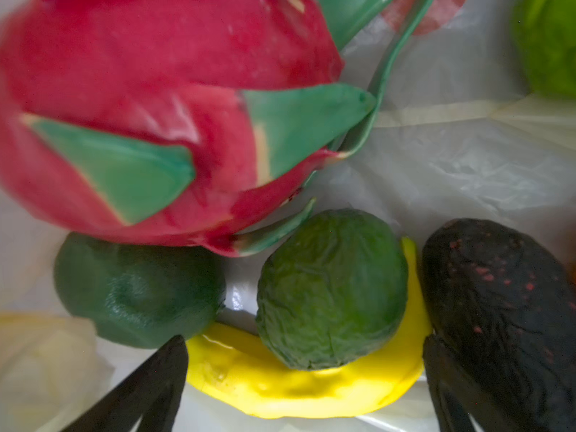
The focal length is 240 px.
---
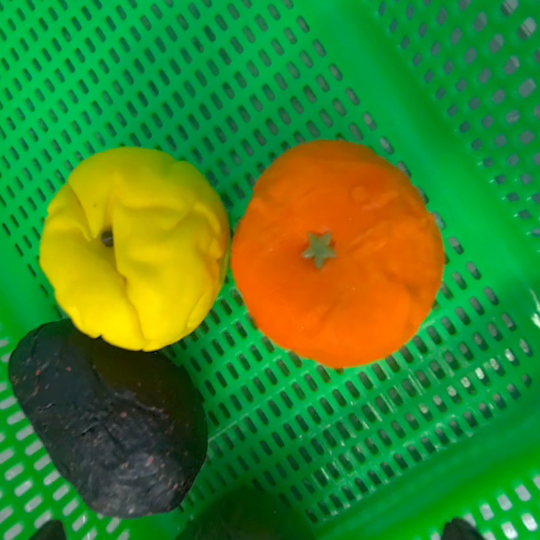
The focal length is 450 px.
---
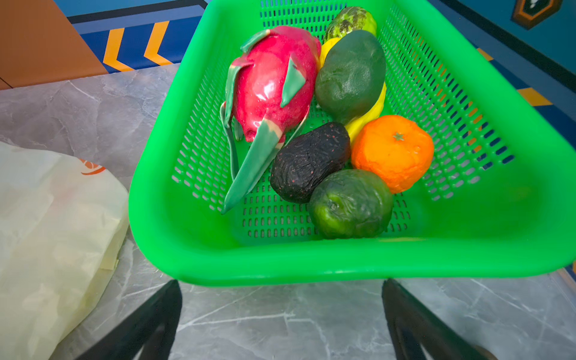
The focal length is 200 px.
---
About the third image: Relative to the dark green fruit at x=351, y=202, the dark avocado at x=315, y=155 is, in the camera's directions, 0.021 m left, 0.032 m up and 0.026 m forward.
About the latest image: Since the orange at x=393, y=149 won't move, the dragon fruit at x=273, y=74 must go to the right in the image to meet it.
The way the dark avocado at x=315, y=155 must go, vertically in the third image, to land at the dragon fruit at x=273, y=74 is up.
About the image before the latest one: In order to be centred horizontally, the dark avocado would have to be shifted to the right.
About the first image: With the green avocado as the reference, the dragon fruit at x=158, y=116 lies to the left in the picture.
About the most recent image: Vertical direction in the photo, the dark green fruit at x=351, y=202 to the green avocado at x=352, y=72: up.
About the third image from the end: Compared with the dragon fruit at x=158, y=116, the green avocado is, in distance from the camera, farther.
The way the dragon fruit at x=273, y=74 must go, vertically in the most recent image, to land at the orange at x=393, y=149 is down.
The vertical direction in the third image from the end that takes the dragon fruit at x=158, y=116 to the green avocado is down.
